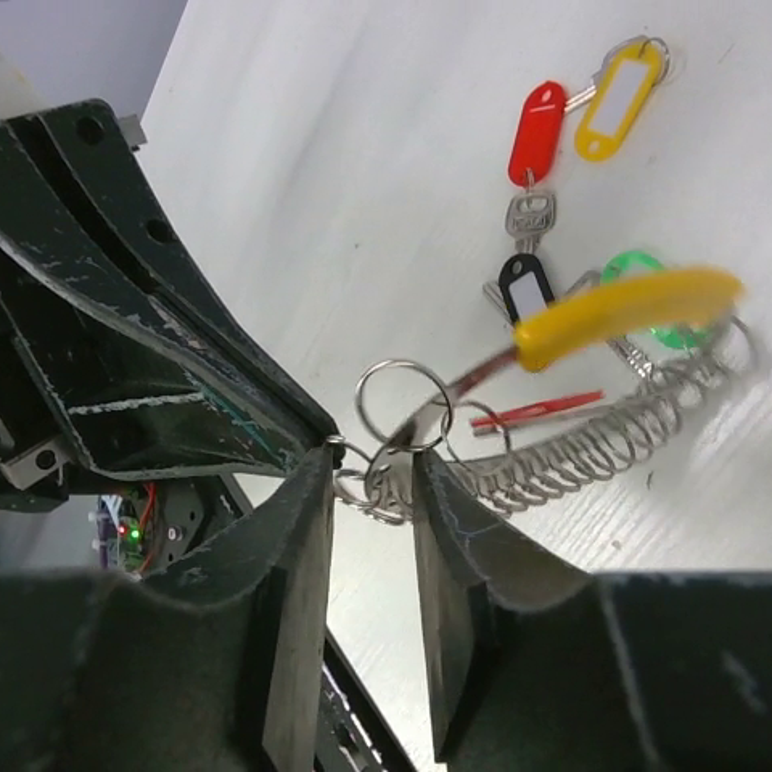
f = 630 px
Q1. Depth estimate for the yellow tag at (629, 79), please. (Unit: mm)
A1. ~259 mm

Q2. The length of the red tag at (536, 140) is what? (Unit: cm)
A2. ~4.9 cm

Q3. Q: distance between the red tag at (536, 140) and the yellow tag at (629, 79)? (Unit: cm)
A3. ~4.4 cm

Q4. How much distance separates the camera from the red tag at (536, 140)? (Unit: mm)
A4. ~283 mm

